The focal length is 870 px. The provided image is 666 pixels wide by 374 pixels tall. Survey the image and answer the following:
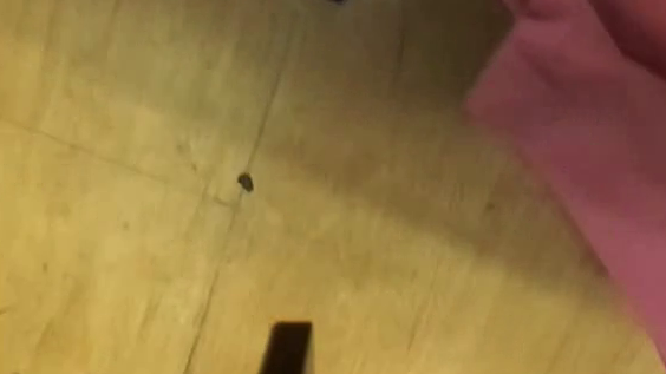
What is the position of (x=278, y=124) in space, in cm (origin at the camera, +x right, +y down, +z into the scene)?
(-1.8, -2.0, 28.6)

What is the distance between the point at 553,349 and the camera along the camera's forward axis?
0.952 feet

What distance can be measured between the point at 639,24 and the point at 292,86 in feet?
0.35

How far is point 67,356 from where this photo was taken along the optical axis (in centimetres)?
32.7

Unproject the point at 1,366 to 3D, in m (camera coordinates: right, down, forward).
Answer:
(-0.125, 0.068, 0.334)

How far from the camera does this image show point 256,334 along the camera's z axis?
310 mm

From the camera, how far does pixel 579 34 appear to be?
24.0 centimetres

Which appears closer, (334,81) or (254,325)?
(334,81)

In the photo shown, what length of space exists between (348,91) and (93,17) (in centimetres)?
8.6

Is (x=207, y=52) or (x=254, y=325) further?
(x=254, y=325)

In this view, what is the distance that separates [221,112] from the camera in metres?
0.29

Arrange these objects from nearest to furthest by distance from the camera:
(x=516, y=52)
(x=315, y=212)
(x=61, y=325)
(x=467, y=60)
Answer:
1. (x=516, y=52)
2. (x=467, y=60)
3. (x=315, y=212)
4. (x=61, y=325)

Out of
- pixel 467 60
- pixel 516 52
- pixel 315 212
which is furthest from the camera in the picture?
pixel 315 212

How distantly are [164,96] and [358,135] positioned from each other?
6.5cm

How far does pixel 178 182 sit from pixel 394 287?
8.2 centimetres

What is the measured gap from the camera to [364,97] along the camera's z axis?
0.28 metres

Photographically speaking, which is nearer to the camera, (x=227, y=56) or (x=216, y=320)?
(x=227, y=56)

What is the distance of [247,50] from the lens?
0.28m

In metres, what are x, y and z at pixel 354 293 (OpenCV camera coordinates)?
(0.008, 0.037, 0.298)

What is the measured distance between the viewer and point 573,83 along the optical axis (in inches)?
9.62

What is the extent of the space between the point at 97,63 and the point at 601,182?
6.52 inches

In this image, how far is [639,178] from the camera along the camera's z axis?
24.7cm

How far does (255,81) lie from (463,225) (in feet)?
0.27
